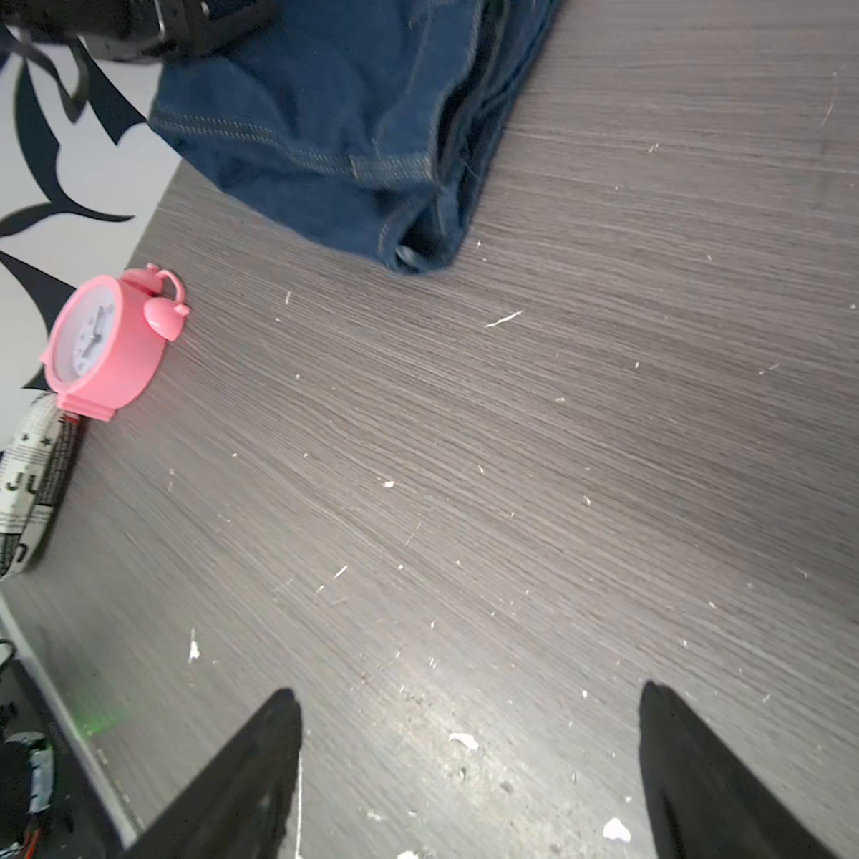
1. In the tool frame, what's the up/down move from the current aim to the denim at (342, 120)? Use centimeters.
Up: 11.8 centimeters.
2. Should the end effector go left or right so it's aligned with the pink alarm clock at (118, 320)?
Left.
3. For the denim at (342, 120), what's the left/right correction for the gripper? Use centimeters.
Left: 8.3 centimeters.
4. how far ahead along the gripper direction is the denim at (342, 120)
Use centimeters.
Around 30.9 centimeters.
5. Moving forward 20 centimeters along where it's aimed, does the hand stay short of the pink alarm clock at (118, 320)?
Yes.
